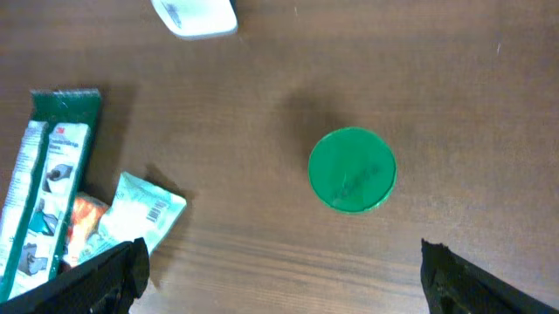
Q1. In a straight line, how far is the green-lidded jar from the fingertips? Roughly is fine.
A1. 13 cm

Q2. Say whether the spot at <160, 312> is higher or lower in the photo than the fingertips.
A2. lower

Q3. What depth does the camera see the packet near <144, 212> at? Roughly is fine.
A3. 31 cm

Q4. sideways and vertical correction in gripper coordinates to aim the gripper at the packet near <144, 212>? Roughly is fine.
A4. 15 cm left, 11 cm down

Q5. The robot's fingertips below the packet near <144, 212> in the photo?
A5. yes

